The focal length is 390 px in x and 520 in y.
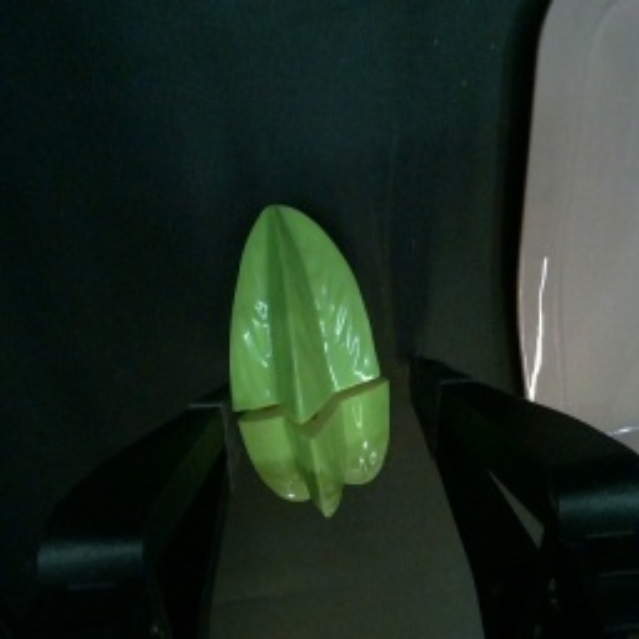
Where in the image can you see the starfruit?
(308, 350)

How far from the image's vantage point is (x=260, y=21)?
0.403ft

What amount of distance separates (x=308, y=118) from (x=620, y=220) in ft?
0.367

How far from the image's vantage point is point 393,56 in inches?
4.86

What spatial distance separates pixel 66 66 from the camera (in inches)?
5.20

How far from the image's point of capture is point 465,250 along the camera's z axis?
143mm

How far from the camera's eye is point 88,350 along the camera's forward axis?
6.74 inches

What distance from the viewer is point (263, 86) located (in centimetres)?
12.9

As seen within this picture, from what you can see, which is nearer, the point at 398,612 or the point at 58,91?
the point at 58,91

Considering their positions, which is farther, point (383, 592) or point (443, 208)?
point (383, 592)

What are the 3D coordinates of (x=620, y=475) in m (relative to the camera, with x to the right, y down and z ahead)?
(0.057, 0.022, 0.073)

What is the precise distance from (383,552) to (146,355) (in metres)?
0.136

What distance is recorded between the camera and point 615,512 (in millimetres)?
72

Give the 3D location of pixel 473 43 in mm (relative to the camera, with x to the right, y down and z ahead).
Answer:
(47, -65, 120)

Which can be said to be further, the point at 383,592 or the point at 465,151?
the point at 383,592

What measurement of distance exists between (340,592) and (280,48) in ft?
0.654

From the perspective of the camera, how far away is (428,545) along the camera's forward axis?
0.642ft

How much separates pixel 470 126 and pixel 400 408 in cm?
8.8
